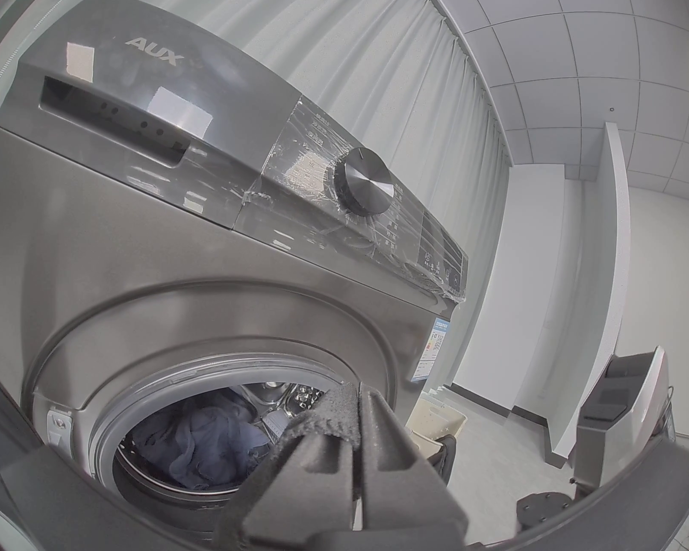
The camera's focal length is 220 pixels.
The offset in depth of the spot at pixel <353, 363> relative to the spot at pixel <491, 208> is -65 inches.
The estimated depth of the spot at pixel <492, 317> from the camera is 80 inches.
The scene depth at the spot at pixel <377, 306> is 9 inches.
